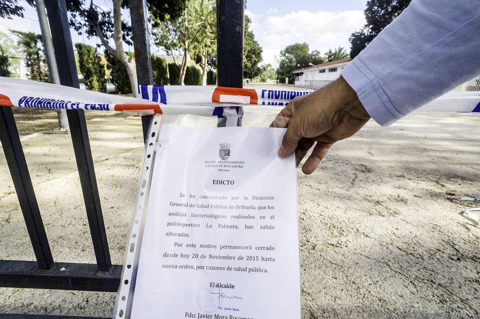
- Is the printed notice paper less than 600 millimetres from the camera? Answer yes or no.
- yes
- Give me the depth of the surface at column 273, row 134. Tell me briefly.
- The camera is 412 millimetres from the surface at column 273, row 134.
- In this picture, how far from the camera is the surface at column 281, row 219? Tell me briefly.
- That's 400 millimetres.
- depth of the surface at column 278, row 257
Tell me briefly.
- It's 396 millimetres away.
